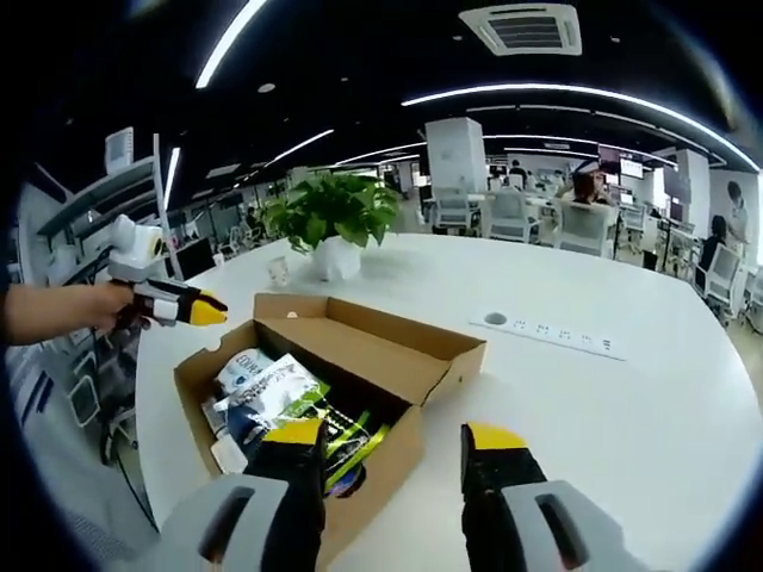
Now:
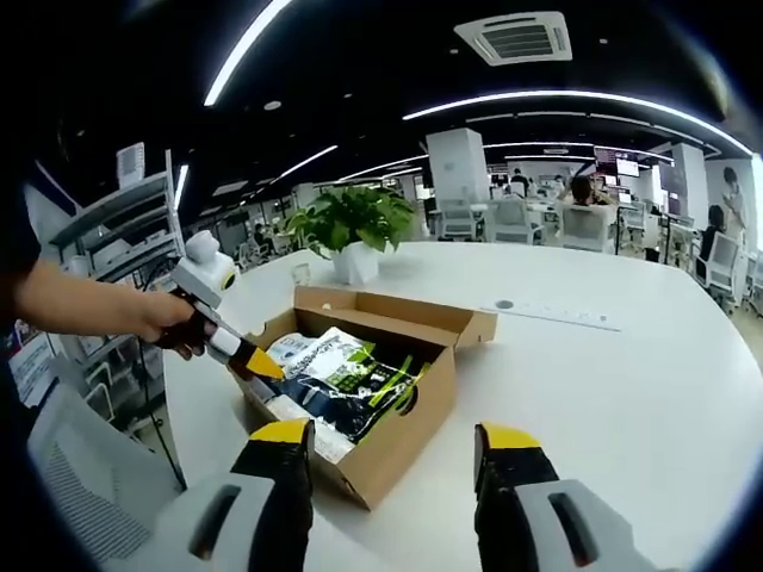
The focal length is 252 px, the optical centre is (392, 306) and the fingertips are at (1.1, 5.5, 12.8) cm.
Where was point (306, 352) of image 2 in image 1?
[257, 379]
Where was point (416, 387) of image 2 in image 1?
[365, 467]
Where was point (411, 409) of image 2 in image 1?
[359, 488]
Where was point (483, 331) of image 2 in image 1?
[465, 372]
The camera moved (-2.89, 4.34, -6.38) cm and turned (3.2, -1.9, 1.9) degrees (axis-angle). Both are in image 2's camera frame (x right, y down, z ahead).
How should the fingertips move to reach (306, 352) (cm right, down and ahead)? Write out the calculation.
Match in image 1: (257, 379)
Lens distortion: too large to triangulate
Depth by eye ~ 31.1 cm
Right of the camera ~ -11.2 cm
Down from the camera ~ 5.9 cm
From the fingertips = (right, down, depth) - fingertips = (-11.2, 5.9, 31.1) - (1.1, 5.5, 12.8) = (-12.3, 0.4, 18.3) cm
Is that point where the fingertips would close? no
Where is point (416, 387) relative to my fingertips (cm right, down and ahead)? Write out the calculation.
Match in image 1: (365, 467)
Lens distortion: too large to triangulate
Depth by eye ~ 19.4 cm
Right of the camera ~ 1.9 cm
Down from the camera ~ 6.5 cm
From the fingertips = (right, down, depth) - fingertips = (1.9, 6.5, 19.4) - (1.1, 5.5, 12.8) = (0.8, 1.0, 6.6) cm
Is that point where the fingertips would close? no
